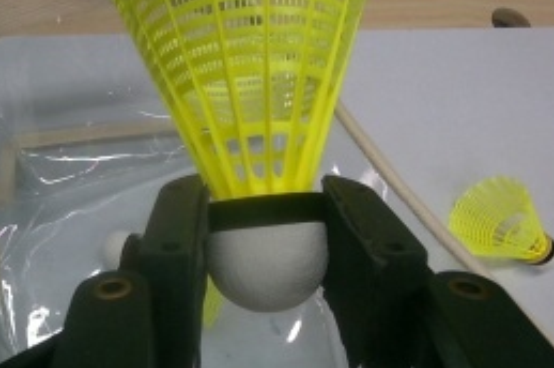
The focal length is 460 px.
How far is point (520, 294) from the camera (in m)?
0.353
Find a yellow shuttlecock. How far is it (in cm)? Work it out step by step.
Pixel: (493, 221)
Opposite edges: (475, 185), (513, 257)
Size in the image = √((513 − 475)² + (257 − 185)²) = 81 px
Real size ≈ 6.0 cm
Depth = focal length × real size / size in the image = 460 × 6.0 / 81 = 34.1 cm
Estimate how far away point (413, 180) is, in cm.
37.4
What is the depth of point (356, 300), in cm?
8.0
